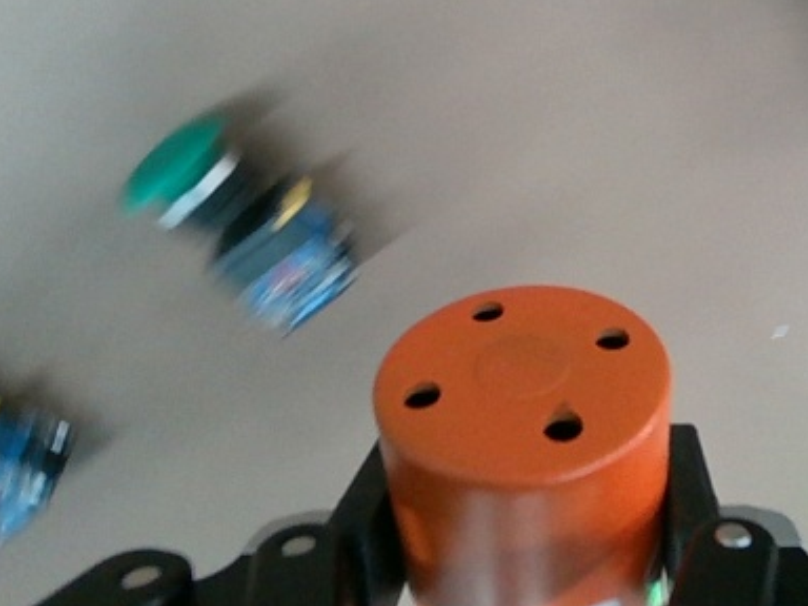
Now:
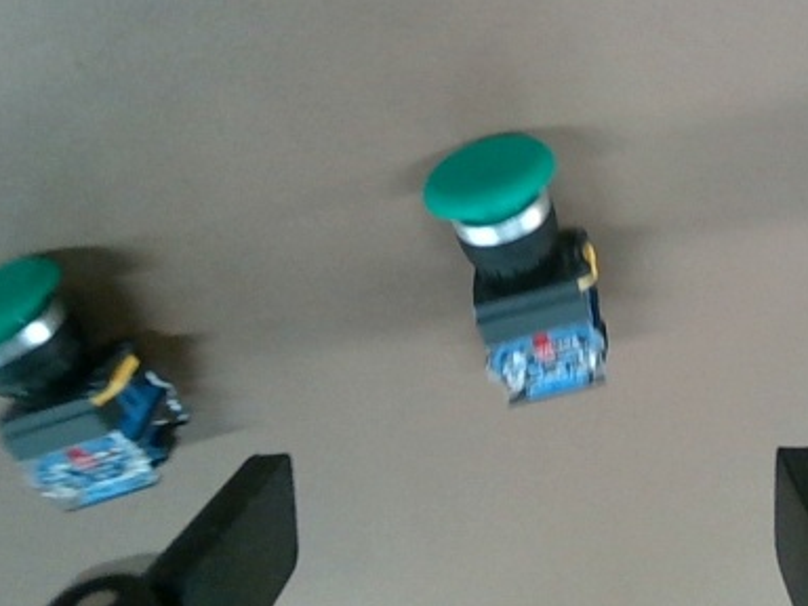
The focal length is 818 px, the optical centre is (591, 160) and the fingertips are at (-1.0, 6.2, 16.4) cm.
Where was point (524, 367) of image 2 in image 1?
[286, 295]
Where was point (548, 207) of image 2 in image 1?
[236, 161]
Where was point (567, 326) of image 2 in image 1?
[298, 252]
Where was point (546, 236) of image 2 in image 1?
[240, 188]
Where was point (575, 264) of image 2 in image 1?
[283, 199]
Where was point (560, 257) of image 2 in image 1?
[273, 197]
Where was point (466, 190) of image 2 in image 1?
[151, 178]
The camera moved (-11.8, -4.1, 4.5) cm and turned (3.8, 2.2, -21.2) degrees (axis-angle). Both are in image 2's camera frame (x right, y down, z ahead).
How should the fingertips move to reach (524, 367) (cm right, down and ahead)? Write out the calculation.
In image 1: (286, 295)
Lens distortion: small
Corrected for the turn = (286, 295) rotated by (-3.8, -2.2, 21.2) degrees = (208, 224)
Disparity in x = 208 - 524 = -316 px
Pixels from centre = 208 - 591 = -383 px
Depth = (focal length × move right - pixels from centre × move ahead) / disparity = (818 × (-11.8) - (-383) × 4.5) / (-316) = (-9652.4 - (-1723.5)) / (-316) = -7928.9 / (-316) = 25.1 cm
Right of the camera = (x - centre x) × depth / focal length = (524 - 591) × 25.1 / 818 = -2.1 cm
Down from the camera = (y - centre y) × depth / focal length = (367 - 160) × 25.1 / 818 = 6.4 cm
From the fingertips = (right, down, depth) - fingertips = (-2.1, 6.4, 25.1) - (-1.0, 6.2, 16.4) = (-1.1, 0.2, 8.7) cm
Between the fingers? no
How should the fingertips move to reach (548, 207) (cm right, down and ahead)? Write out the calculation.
In image 1: (236, 161)
Lens distortion: small
Corrected for the turn = (236, 161) rotated by (-3.8, -2.2, 21.2) degrees = (214, 78)
Disparity in x = 214 - 548 = -334 px
Pixels from centre = 214 - 591 = -377 px
Depth = (focal length × move right - pixels from centre × move ahead) / disparity = (818 × (-11.8) - (-377) × 4.5) / (-334) = (-9652.4 - (-1696.5)) / (-334) = -7955.9 / (-334) = 23.8 cm
Right of the camera = (x - centre x) × depth / focal length = (548 - 591) × 23.8 / 818 = -1.3 cm
Down from the camera = (y - centre y) × depth / focal length = (207 - 160) × 23.8 / 818 = 1.4 cm
From the fingertips = (right, down, depth) - fingertips = (-1.3, 1.4, 23.8) - (-1.0, 6.2, 16.4) = (-0.3, -4.8, 7.4) cm
Between the fingers? no
